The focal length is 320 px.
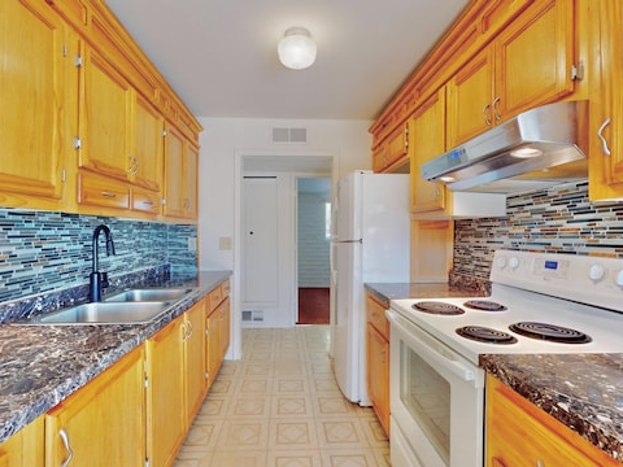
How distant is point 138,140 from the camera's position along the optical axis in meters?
1.73

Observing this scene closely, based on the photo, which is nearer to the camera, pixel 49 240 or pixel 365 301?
pixel 49 240

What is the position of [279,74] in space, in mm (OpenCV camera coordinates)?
(-223, -1081, 2173)

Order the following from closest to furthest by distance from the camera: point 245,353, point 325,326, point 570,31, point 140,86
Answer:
point 570,31 → point 140,86 → point 245,353 → point 325,326

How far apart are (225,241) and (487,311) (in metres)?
2.23

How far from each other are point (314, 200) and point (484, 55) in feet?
18.1

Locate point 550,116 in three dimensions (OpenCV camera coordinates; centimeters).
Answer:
(67, -33, 94)

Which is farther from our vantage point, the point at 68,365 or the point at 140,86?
the point at 140,86

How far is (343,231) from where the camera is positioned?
239 cm

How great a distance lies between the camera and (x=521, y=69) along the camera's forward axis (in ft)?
4.06

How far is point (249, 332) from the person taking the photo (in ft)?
12.6

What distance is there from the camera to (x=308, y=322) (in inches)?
171

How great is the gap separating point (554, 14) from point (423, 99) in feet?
2.92

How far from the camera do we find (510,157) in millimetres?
1150

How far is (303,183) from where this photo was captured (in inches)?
242

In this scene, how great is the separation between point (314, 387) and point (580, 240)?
1957 mm

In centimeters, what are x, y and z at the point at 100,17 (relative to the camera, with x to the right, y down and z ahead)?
(-92, -94, 135)

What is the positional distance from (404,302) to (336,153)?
184cm

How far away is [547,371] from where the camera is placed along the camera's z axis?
2.65ft

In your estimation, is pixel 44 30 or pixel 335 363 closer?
pixel 44 30

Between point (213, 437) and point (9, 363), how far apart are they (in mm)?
1385

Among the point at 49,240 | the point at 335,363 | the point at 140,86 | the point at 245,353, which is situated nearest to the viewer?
the point at 49,240

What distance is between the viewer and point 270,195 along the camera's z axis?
4.11 meters
